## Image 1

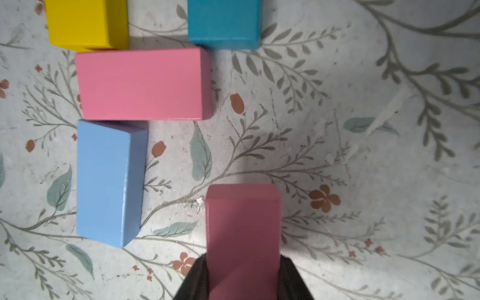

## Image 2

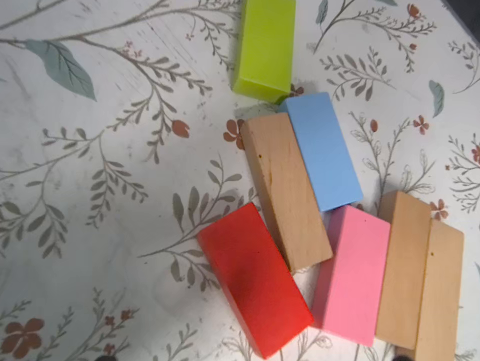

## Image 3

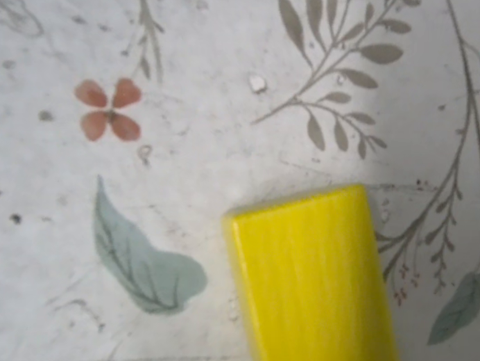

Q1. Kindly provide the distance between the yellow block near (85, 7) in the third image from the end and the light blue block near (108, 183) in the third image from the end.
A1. 7.5cm

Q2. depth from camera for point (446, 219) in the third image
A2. 11.3cm

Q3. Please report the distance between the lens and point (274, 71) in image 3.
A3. 10.7cm

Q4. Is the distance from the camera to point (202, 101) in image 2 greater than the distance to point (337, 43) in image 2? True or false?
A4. false

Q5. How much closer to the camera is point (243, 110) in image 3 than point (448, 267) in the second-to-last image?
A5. 7.9cm

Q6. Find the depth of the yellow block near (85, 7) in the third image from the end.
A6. 9.2cm

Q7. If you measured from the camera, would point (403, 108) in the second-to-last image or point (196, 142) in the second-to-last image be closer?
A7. point (196, 142) in the second-to-last image

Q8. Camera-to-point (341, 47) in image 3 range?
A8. 11.0cm

